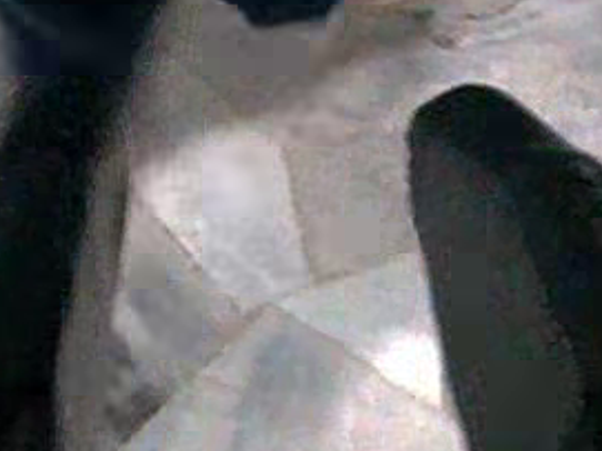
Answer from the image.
What is the direct line distance between pixel (285, 112) and pixel (552, 54), in metres? Roughly is fine.
I get 0.32 m.
What is the distance between pixel (127, 374) and pixel (318, 274), measured point to point, in metres? Roughly is fine.
It's about 0.20 m.
Compare the depth of pixel (552, 54) and pixel (192, 356). Which is farther?
pixel (552, 54)
Give me the range from the camera to pixel (460, 41). Report lengths in metres. Roughly is fine.
Roughly 1.02 m.
Please identify which of pixel (127, 374) and pixel (285, 112) is nearest the camera.
The nearer one is pixel (127, 374).
How far does the camera sit from pixel (318, 274), in metres? Roughly is fine.
The camera is 0.86 m from pixel (318, 274).
depth of pixel (272, 85)
Report lengths in metres. Roughly is fine.
0.96 m.
